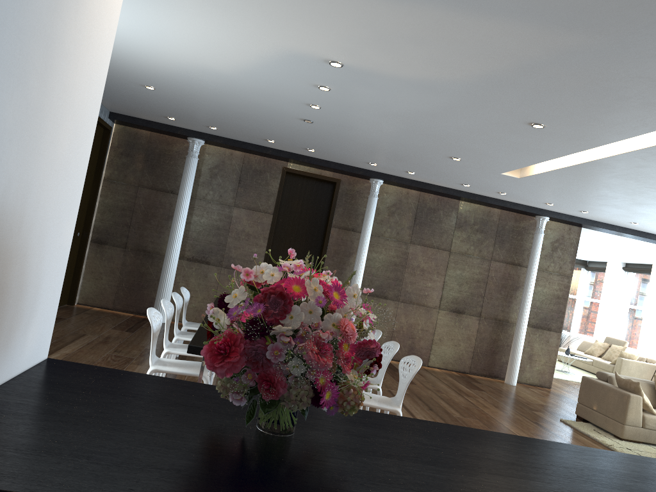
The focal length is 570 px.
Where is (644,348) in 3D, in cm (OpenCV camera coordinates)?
(785, 255, 1409)

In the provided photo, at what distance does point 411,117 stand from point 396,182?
3.61 metres

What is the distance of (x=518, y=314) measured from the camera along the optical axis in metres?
9.68

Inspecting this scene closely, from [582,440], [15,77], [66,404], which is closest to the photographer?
[15,77]

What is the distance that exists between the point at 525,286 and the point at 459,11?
7.21m

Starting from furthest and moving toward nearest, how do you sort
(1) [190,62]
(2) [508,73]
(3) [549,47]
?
(1) [190,62], (2) [508,73], (3) [549,47]

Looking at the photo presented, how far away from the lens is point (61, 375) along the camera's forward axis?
5.98 feet

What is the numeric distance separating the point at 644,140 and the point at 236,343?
4857 millimetres

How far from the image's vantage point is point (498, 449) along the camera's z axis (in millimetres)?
1987

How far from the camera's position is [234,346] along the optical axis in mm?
1523

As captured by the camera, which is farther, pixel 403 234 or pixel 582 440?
pixel 403 234

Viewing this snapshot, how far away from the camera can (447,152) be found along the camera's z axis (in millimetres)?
6793

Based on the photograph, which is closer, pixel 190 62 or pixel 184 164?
pixel 190 62

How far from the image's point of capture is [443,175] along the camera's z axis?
8.31 metres

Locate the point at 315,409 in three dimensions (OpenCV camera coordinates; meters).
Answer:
(-0.04, 0.58, 2.03)

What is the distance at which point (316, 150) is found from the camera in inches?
329

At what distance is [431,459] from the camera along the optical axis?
1725 millimetres

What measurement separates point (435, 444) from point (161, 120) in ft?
24.8

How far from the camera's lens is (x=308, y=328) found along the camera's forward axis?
61.7 inches

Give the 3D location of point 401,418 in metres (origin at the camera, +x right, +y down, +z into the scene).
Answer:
(0.28, 0.65, 2.15)

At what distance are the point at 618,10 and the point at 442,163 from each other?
456cm

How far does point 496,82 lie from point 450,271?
19.1 feet

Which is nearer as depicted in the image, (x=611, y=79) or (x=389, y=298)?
(x=611, y=79)
